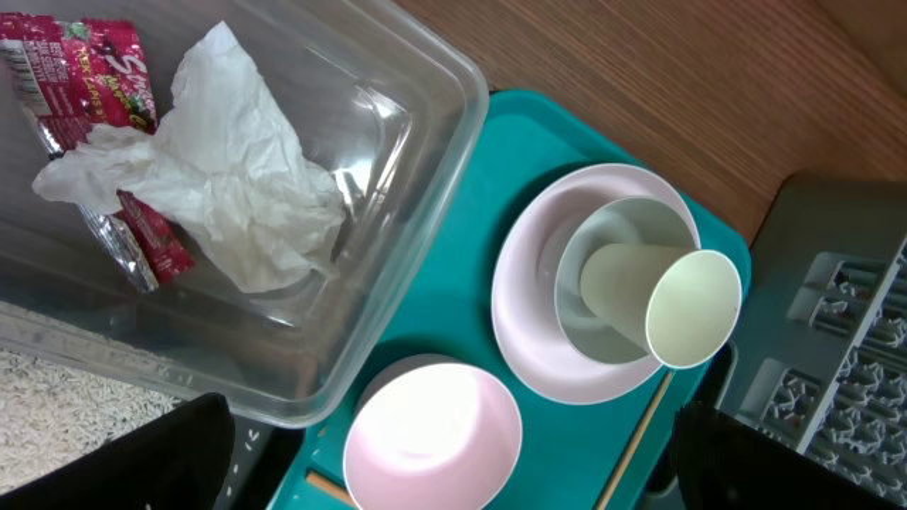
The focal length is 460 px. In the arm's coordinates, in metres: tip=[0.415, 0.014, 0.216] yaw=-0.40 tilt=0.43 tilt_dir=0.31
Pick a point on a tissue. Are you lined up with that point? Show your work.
Tissue: at (218, 170)
Going straight down, the gripper lands at: (341, 249)
Error right in the image ≈ -0.064 m
Error up in the image ≈ 0.049 m
Image right, in the arm's axes = (cos(yaw), sin(yaw)) = (cos(-0.40), sin(-0.40)) = (0.921, -0.389)
Image up, in the arm's axes = (-sin(yaw), cos(yaw)) = (0.389, 0.921)
Move = error right * image right + error up * image up = -0.064 * (0.921, -0.389) + 0.049 * (0.389, 0.921) = (-0.040, 0.070) m
Goal = tip + move = (0.415, 0.014) + (-0.040, 0.070) = (0.375, 0.084) m
Distance to move = sqrt((-0.040)^2 + 0.070^2) = 0.081 m
Lined up (within 0.02 m)? 0.081 >= 0.02, so no
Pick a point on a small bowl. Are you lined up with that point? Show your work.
Small bowl: at (435, 431)
Going straight down, the gripper lands at: (341, 249)
Error right in the image ≈ 0.062 m
Error up in the image ≈ -0.137 m
Image right, in the arm's axes = (cos(yaw), sin(yaw)) = (cos(-0.40), sin(-0.40)) = (0.921, -0.389)
Image up, in the arm's axes = (-sin(yaw), cos(yaw)) = (0.389, 0.921)
Move = error right * image right + error up * image up = 0.062 * (0.921, -0.389) + (-0.137) * (0.389, 0.921) = (0.004, -0.150) m
Goal = tip + move = (0.415, 0.014) + (0.004, -0.150) = (0.419, -0.136) m
Distance to move = sqrt(0.004^2 + (-0.150)^2) = 0.150 m
Lined up (within 0.02 m)? 0.150 >= 0.02, so no
